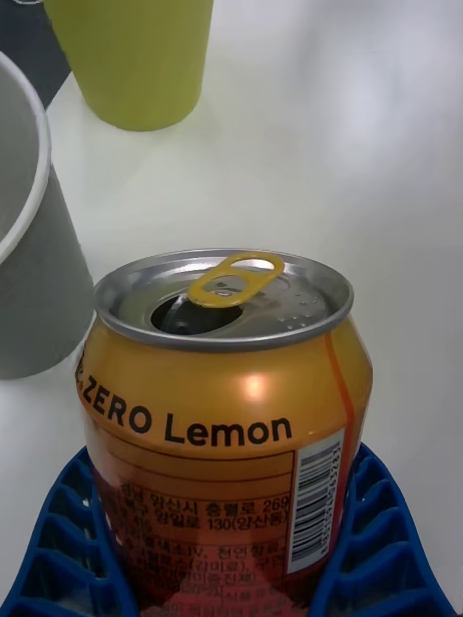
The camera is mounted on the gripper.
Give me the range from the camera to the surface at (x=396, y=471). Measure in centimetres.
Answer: 40.0 cm.
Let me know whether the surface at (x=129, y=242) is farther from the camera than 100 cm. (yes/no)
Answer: No.
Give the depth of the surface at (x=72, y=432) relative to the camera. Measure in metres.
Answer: 0.377 m.
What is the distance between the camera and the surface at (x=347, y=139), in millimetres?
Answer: 538 mm.
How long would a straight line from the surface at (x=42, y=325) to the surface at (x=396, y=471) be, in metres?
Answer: 0.363 m.
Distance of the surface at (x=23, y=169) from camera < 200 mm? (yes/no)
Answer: No.
